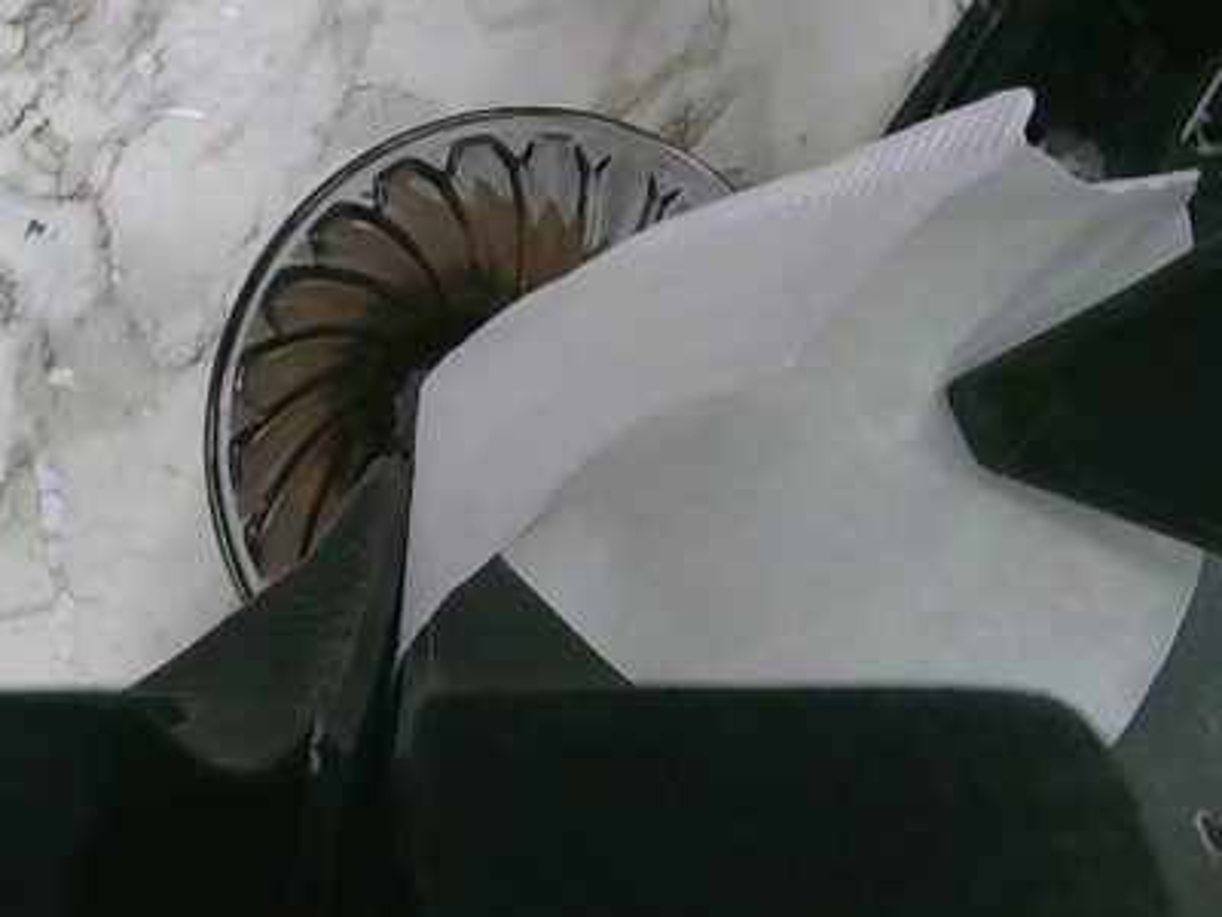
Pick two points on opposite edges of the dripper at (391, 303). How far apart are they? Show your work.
Actual size ≈ 9.2 cm
Edges: (204, 465), (605, 120)
Apparent size = sqrt((605 - 204)^2 + (465 - 120)^2) = 529 px
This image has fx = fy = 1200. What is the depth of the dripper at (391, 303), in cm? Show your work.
Distance = focal length * actual size / apparent size = 1200 * 9.2 / 529 = 20.9 cm
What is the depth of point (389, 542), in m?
0.11
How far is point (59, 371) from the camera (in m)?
0.37
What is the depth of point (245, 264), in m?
0.39
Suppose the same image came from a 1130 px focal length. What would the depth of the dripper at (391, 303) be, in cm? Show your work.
Distance = focal length * actual size / apparent size = 1130 * 9.2 / 529 = 19.7 cm
